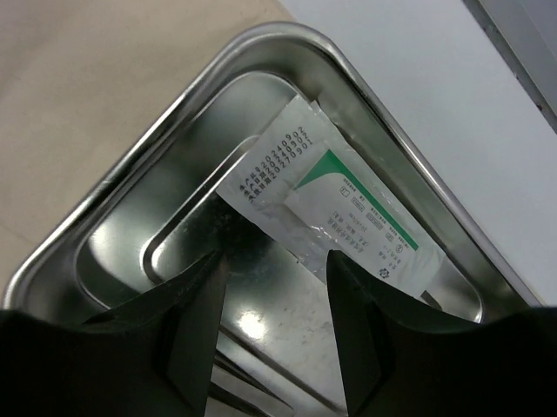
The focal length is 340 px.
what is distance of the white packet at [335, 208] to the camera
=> About 17.4 cm from the camera.
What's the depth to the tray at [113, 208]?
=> It's about 15.3 cm away.
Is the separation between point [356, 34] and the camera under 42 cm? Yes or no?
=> yes
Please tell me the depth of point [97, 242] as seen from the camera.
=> Around 15.5 cm.
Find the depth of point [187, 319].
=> About 8.9 cm from the camera.
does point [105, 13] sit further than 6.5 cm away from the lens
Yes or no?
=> yes
